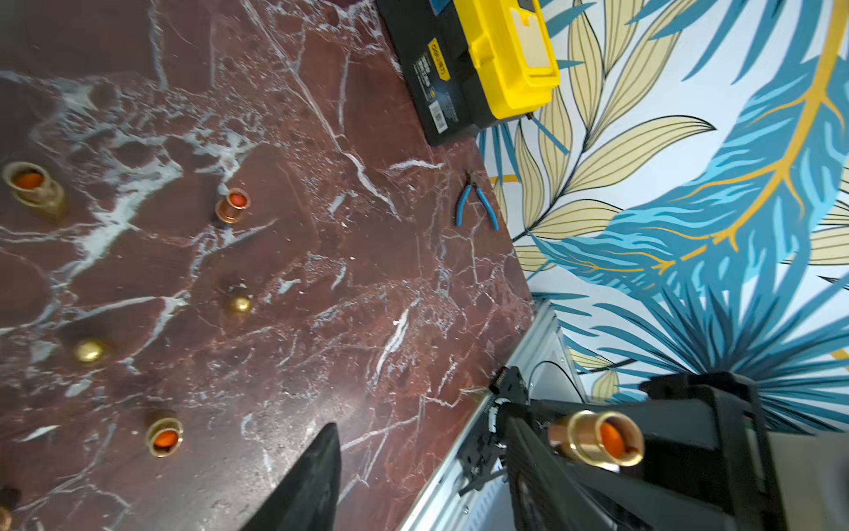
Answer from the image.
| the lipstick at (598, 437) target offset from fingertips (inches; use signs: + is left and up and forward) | (-2.6, -0.6, +0.4) |
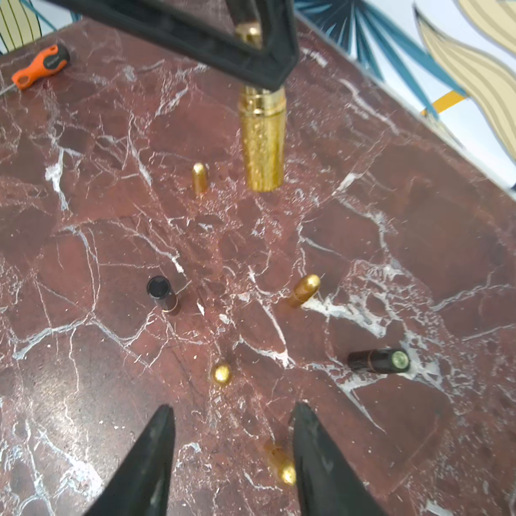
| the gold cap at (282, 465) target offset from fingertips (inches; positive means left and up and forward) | (-1.5, -5.5, +2.6) |
